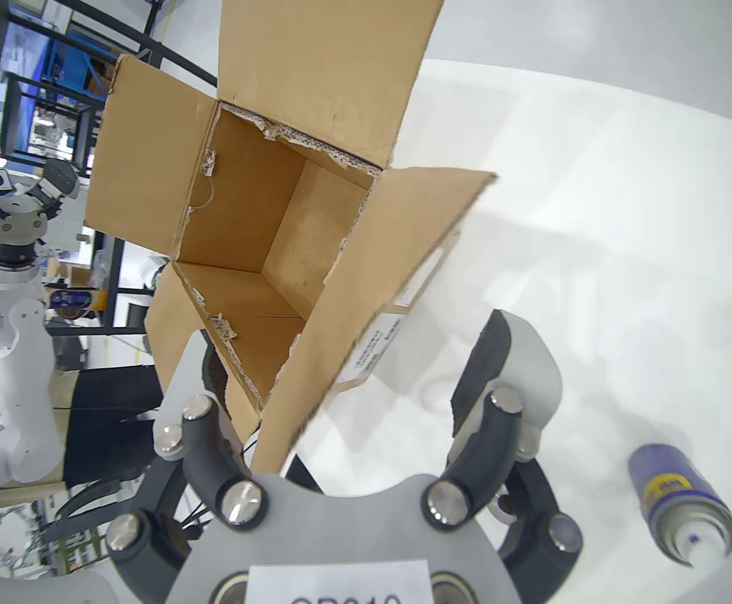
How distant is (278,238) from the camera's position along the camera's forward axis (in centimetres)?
50.4

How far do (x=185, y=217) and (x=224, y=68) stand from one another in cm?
20.0

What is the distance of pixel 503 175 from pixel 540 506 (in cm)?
29.9

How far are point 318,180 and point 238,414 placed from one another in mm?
358

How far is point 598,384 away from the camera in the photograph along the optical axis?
0.734ft

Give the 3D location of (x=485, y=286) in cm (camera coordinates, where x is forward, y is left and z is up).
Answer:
(28.5, -14.1, 2.0)

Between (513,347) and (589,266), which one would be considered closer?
(513,347)

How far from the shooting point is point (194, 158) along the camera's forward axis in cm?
36.1

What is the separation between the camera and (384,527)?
2.26 inches

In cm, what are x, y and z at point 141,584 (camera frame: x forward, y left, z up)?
(6.0, 4.8, -6.4)

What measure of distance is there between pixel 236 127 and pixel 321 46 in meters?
0.226

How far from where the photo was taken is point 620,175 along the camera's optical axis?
0.706 feet

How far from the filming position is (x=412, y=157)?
0.347 m

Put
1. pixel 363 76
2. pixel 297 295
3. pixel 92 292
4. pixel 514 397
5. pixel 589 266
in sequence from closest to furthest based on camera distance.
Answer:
pixel 514 397
pixel 363 76
pixel 589 266
pixel 297 295
pixel 92 292

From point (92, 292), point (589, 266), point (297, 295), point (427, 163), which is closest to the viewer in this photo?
point (589, 266)

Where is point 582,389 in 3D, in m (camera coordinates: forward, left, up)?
(0.232, -0.204, -0.073)

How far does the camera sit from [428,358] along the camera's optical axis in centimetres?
32.7

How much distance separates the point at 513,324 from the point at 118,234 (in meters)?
0.484

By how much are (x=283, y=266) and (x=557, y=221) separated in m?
0.398

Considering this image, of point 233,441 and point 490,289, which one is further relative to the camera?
point 490,289

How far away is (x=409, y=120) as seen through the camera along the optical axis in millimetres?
350

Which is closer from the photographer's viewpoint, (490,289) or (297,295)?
(490,289)

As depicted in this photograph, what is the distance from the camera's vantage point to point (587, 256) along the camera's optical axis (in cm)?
23.1
